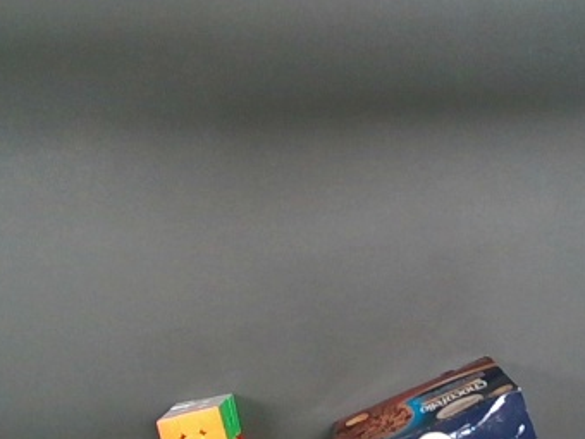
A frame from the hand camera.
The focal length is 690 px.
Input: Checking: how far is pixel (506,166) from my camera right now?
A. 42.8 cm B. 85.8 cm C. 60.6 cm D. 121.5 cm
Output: C
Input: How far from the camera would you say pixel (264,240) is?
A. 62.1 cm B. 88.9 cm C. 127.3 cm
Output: A
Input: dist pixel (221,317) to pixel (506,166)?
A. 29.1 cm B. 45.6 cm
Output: A
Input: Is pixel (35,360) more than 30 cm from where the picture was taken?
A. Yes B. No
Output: A
